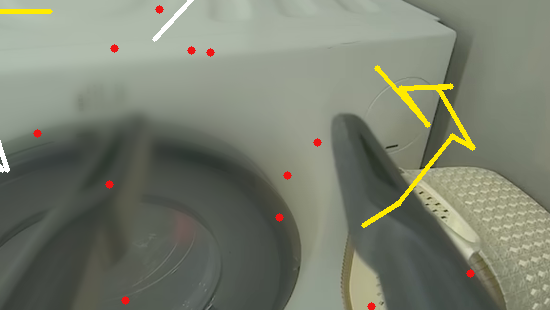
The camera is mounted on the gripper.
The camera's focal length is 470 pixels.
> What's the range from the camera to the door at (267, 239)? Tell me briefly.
Maybe 55 cm.
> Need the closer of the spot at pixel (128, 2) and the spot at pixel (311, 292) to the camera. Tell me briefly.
The spot at pixel (128, 2).
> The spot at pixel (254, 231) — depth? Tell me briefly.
Approximately 54 cm.
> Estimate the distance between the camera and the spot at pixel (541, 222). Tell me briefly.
Looks like 47 cm.
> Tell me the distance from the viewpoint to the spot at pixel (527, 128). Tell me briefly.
51 cm from the camera.
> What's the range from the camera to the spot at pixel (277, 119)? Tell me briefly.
Approximately 51 cm.
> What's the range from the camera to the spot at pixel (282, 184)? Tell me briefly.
Roughly 57 cm.
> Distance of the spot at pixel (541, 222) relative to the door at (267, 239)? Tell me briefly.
About 27 cm.
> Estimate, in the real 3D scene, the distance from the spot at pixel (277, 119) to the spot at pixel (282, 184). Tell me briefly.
About 9 cm, straight-line.
